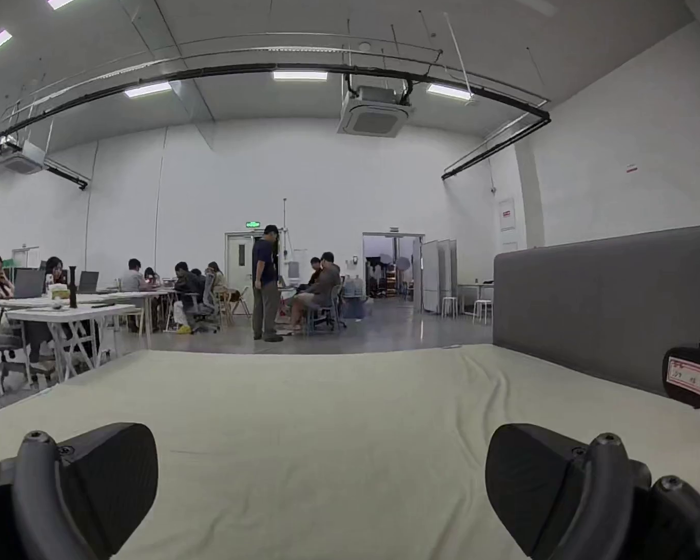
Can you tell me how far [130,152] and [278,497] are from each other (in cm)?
942.6

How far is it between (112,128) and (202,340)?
7.201 meters

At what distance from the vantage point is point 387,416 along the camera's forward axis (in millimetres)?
738

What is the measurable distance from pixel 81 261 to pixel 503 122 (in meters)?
12.795

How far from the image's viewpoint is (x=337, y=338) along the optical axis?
440.8 cm

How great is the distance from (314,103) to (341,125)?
10.464 feet

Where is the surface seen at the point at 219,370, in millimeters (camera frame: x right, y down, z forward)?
(-528, 375, 1077)

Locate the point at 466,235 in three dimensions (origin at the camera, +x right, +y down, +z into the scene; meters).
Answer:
(3.382, -1.277, 8.003)

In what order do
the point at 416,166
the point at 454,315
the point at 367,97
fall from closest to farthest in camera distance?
the point at 367,97 → the point at 454,315 → the point at 416,166

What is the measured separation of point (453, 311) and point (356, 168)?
14.397ft

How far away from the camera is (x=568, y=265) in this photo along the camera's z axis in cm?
99.2

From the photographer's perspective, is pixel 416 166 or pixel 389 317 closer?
pixel 389 317

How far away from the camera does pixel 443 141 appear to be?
792.3 centimetres

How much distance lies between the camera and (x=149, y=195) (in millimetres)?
6425

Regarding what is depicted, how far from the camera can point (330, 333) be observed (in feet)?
15.661

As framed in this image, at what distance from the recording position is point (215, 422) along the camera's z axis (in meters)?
0.647

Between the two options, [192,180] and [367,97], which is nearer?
[367,97]

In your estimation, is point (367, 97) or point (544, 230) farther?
point (544, 230)

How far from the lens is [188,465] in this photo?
439 mm

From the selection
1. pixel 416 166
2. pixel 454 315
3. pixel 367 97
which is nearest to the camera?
pixel 367 97

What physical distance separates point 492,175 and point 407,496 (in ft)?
31.084

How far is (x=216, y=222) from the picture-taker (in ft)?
22.310

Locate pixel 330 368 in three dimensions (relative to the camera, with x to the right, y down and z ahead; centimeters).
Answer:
(-7.7, 37.1, 118.8)
